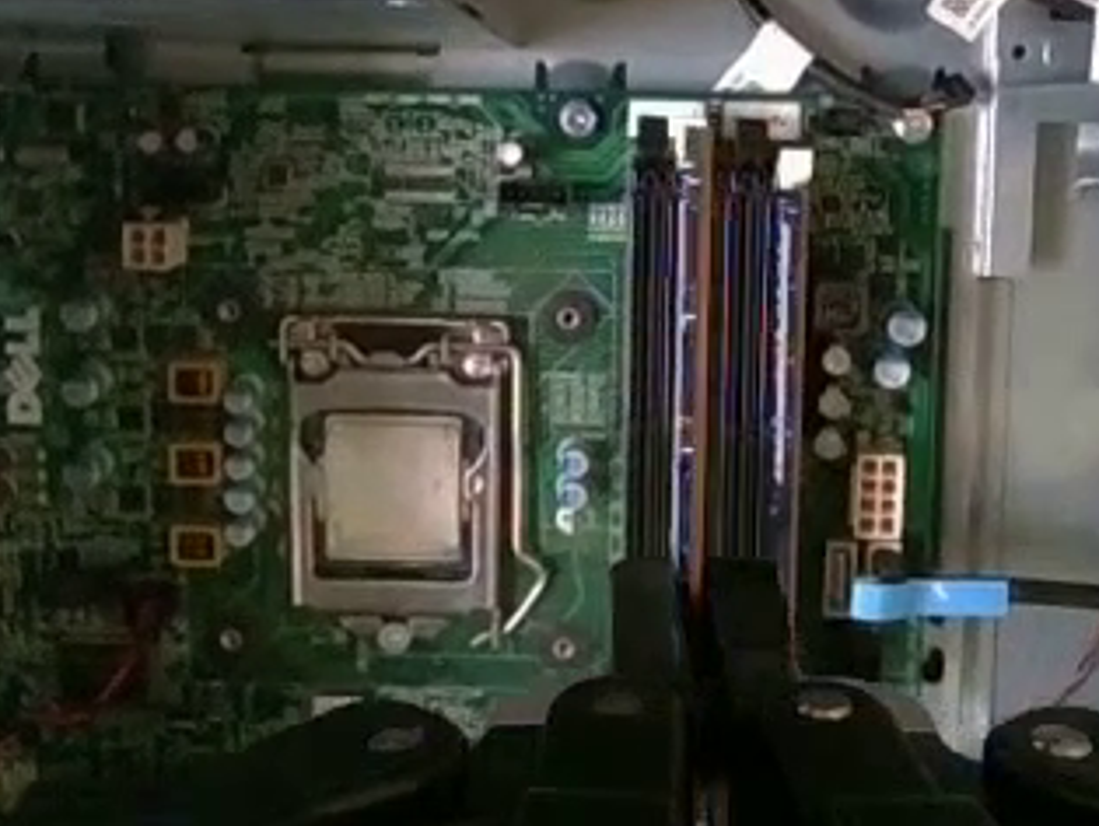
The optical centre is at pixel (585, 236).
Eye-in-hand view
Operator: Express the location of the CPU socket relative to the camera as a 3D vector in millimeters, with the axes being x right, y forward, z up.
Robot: (-41, 302, -37)
